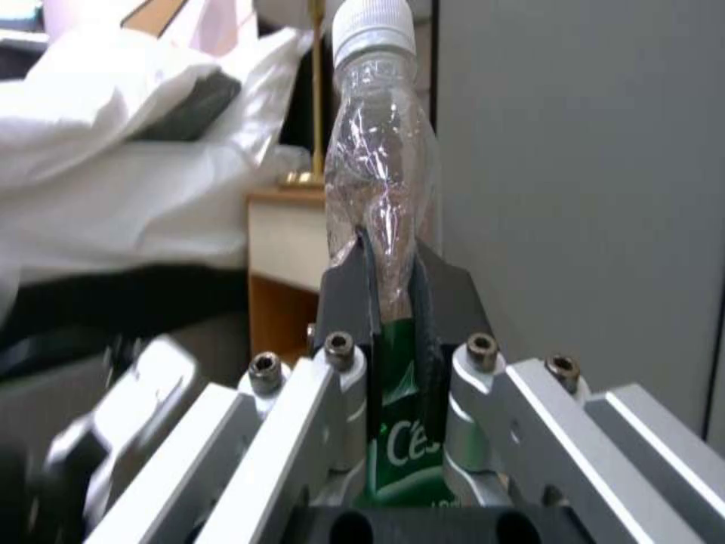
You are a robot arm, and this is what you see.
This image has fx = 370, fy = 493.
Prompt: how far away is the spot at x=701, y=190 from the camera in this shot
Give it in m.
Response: 0.613 m.

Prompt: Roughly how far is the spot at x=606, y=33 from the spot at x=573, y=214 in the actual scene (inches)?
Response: 9.8 in.

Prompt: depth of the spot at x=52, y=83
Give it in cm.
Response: 71.2 cm.

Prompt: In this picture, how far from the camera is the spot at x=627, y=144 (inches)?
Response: 26.4 in.

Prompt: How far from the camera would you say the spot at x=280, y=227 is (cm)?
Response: 86.1 cm.

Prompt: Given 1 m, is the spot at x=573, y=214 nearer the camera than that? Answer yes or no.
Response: Yes.

